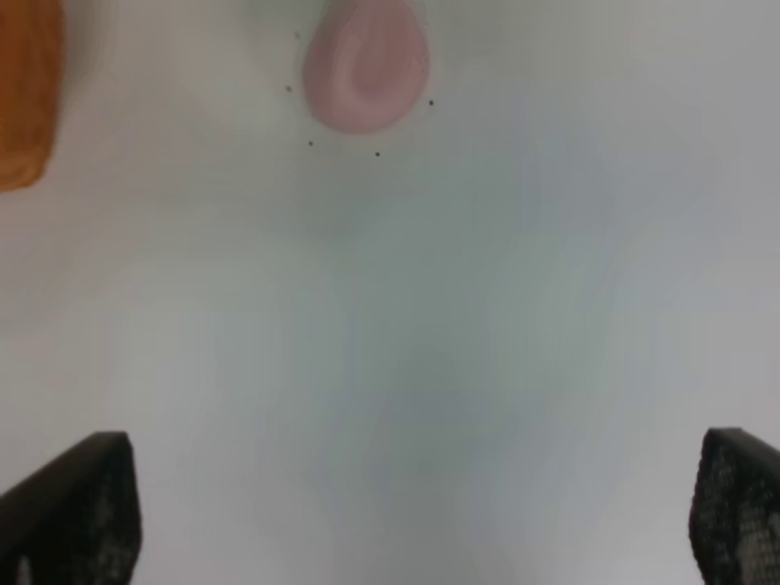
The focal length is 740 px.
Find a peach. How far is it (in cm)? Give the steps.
Location: (363, 67)
Edge pixels: (302, 67), (429, 67)
Size in the image = 429 − 302 = 127 px
Actual size ≈ 6.7 cm
Depth = focal length × actual size / size in the image = 740 × 6.7 / 127 = 39.0 cm
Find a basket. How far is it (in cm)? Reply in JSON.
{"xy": [24, 99], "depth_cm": 33.0}
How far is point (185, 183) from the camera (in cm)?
39.3
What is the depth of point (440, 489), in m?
0.364
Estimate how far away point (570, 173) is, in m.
0.388
